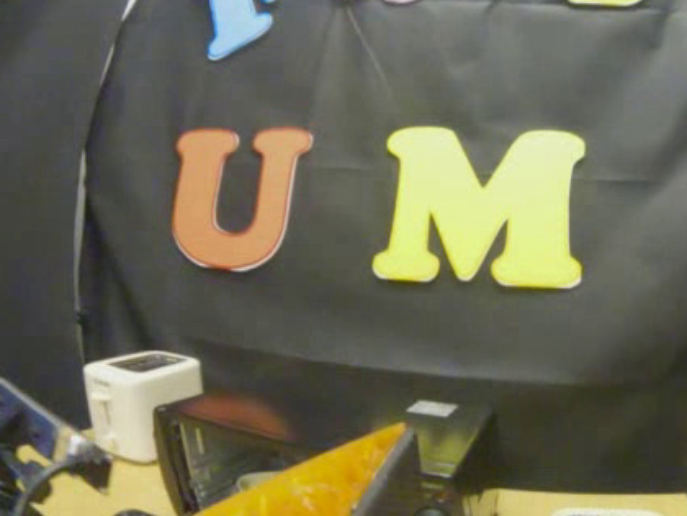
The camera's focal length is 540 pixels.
Looking at point (349, 48) and point (545, 207), the camera sits closer to point (545, 207).
The camera is separated from point (241, 218) by 982 millimetres.
Relative to the camera, point (619, 0) sits at a depth of 765 millimetres.
Measured in 3D, the distance from point (134, 241) to point (349, 48) is 610 millimetres.
Depth-wise, of point (134, 241) and point (283, 451), the nearer is point (283, 451).
